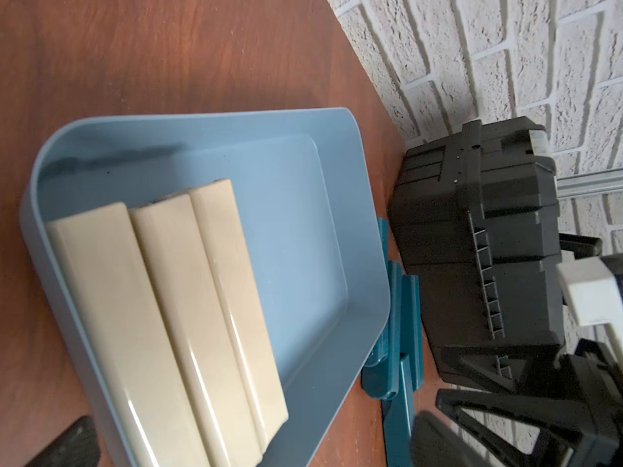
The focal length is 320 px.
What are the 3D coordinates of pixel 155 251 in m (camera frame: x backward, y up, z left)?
(-0.111, -0.006, 0.058)

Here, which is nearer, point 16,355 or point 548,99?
point 16,355

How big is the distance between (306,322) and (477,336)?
0.385 m

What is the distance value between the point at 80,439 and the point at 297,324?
190mm

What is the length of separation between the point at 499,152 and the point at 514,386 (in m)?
0.297

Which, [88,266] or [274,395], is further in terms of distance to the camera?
[274,395]

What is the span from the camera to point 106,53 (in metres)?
0.142

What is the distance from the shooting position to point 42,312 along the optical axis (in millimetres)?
109

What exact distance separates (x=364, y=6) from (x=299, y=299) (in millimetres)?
374

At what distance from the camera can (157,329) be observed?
108 millimetres

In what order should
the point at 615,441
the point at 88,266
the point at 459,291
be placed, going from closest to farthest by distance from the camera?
the point at 88,266 < the point at 615,441 < the point at 459,291

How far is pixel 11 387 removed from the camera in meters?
0.099

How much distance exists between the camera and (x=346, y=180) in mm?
308

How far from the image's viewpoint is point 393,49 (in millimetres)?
491

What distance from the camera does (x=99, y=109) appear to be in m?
0.136

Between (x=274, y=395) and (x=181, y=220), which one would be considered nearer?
(x=181, y=220)

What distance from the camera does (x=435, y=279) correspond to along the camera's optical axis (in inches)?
20.17

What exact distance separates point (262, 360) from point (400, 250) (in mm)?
384

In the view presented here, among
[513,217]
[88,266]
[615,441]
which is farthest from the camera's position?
[513,217]

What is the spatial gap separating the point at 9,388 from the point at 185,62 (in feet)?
0.573

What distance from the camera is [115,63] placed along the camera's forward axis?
5.73 inches

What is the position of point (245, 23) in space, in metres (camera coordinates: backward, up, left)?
(-0.239, 0.148, 0.051)

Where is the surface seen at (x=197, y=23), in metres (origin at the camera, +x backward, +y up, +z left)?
(-0.196, 0.125, 0.073)
